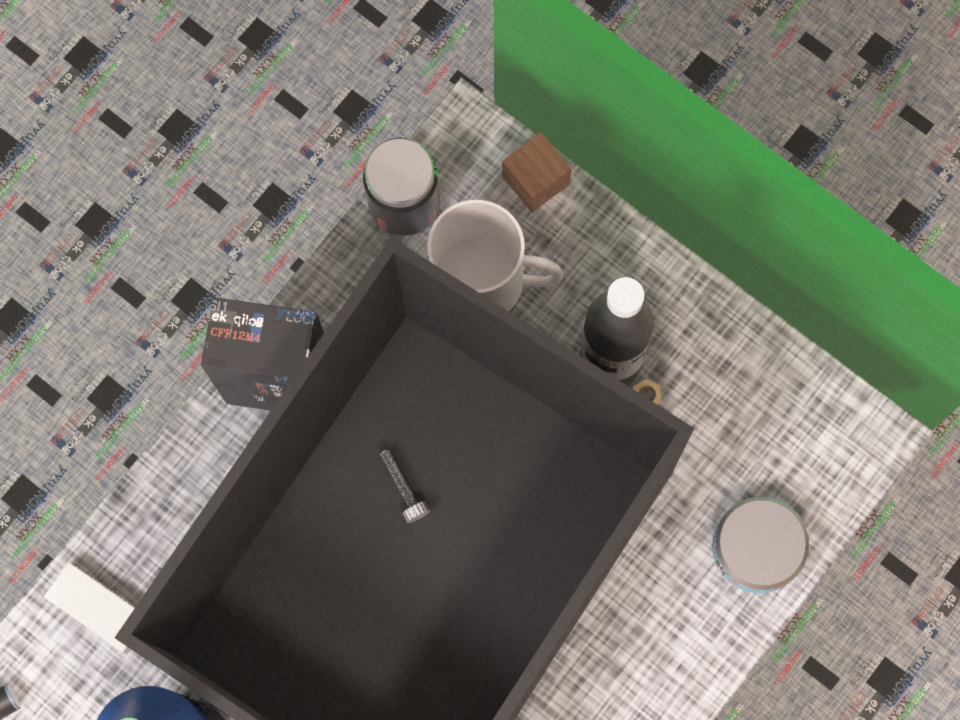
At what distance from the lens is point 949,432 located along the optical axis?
9.156ft

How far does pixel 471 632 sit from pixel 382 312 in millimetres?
304

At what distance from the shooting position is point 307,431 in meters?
1.759

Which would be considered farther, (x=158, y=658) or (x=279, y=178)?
(x=279, y=178)

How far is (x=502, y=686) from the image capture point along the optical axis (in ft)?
5.870

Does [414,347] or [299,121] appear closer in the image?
[414,347]

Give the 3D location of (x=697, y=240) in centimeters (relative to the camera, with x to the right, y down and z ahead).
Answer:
(22.8, -12.5, 207.1)

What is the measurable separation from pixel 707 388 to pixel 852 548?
0.982 meters

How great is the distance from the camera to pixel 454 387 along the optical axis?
1852 millimetres

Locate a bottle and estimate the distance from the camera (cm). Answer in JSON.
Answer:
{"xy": [618, 330], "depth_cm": 168.6}

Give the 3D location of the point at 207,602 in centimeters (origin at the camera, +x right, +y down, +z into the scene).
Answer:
(-24.7, 22.0, 179.4)

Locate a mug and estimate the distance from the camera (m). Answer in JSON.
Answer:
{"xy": [486, 251], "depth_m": 1.881}

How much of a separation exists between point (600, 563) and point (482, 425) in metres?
0.285

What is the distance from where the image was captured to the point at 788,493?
1829mm

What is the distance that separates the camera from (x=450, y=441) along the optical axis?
1841 millimetres

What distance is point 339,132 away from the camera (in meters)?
2.902

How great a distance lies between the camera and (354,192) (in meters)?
2.881

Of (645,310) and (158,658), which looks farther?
(645,310)

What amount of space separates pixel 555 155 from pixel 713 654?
48.5 centimetres
